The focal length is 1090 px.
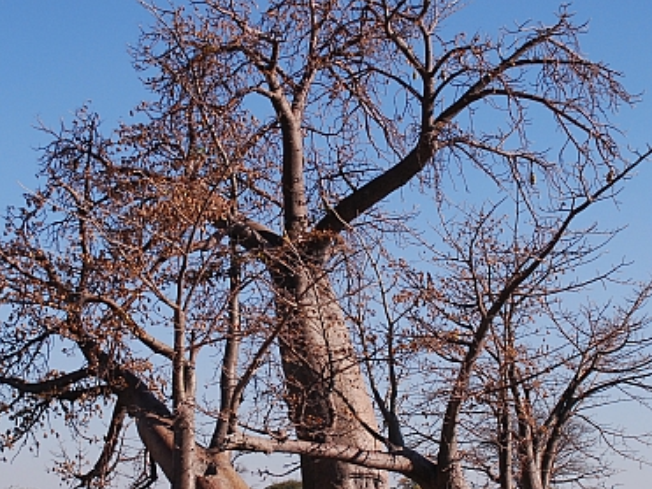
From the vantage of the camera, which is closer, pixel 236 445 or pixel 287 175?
pixel 236 445

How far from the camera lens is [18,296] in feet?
26.9

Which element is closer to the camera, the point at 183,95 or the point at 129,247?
the point at 129,247

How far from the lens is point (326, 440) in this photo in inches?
328

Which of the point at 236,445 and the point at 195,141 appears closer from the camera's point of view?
the point at 236,445

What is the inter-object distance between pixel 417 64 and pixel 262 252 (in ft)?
6.52

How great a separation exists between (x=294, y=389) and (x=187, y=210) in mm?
1715

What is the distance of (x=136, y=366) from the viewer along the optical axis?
8242 mm

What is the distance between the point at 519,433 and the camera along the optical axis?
957cm

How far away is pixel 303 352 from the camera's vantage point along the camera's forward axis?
8.89 m

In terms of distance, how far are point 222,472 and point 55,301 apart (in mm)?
1941

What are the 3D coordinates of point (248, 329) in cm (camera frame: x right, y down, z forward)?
(-60, 66, 838)

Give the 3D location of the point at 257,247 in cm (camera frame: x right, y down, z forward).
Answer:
(-58, 2, 922)

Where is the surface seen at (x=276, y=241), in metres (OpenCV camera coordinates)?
(-0.42, -0.02, 9.29)

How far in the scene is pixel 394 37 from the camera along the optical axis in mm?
9163

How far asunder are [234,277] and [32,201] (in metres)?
1.79

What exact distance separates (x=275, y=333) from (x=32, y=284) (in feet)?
6.43

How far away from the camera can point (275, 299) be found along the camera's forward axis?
8.74 m

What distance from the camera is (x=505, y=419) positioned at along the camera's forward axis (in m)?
8.92

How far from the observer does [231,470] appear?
8859mm

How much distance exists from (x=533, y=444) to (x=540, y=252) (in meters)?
2.42
